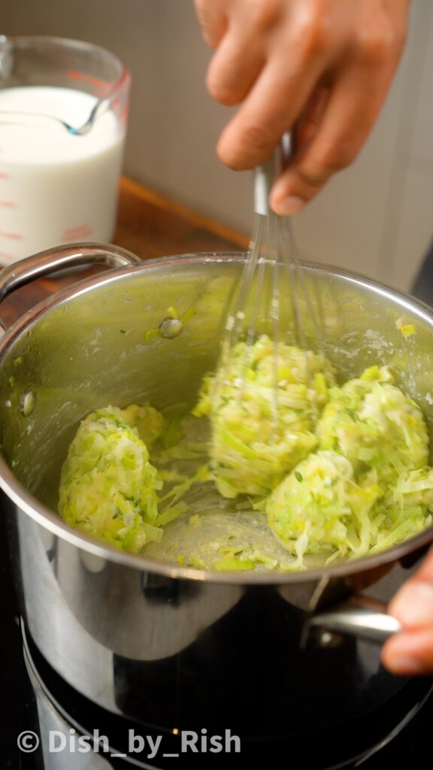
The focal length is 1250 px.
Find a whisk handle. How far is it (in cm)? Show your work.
Pixel: (271, 174)
Edge pixels: (255, 212), (288, 131)
Size in pixels = sqrt((288 - 255)^2 + (212 - 131)^2) = 87 px
True size ≈ 4.0 cm
Depth = focal length * true size / size in pixels = 1250 * 4.0 / 87 = 57.5 cm
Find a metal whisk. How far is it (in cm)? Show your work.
Pixel: (269, 284)
Edge pixels: (274, 411), (285, 134)
Size in pixels = sqrt((285 - 274)^2 + (411 - 134)^2) = 277 px
True size ≈ 16.8 cm
Depth = focal length * true size / size in pixels = 1250 * 16.8 / 277 = 75.8 cm
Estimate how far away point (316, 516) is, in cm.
72.1
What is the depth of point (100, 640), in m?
0.582
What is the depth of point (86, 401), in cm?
77.9
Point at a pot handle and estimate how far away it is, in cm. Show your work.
Pixel: (354, 620)
Edge pixels: (306, 622), (397, 619)
Size in pixels = sqrt((397 - 306)^2 + (622 - 619)^2) = 91 px
True size ≈ 4.0 cm
Depth = focal length * true size / size in pixels = 1250 * 4.0 / 91 = 54.9 cm
